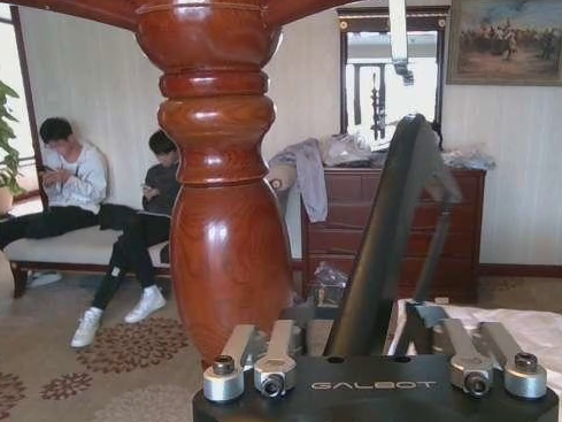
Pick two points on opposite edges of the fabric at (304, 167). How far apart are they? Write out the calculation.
Physical size ~ 42.7 cm
Edges: (289, 146), (327, 198)
Apparent size = sqrt((327 - 289)**2 + (198 - 146)**2) = 64 px
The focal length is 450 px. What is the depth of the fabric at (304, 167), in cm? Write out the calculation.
Depth = focal length * physical size / apparent size = 450 * 42.7 / 64 = 300.2 cm
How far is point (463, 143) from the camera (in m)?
3.224
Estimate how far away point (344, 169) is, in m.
2.867
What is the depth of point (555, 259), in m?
3.357
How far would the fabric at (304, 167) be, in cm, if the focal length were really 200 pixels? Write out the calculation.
Depth = focal length * physical size / apparent size = 200 * 42.7 / 64 = 133.4 cm
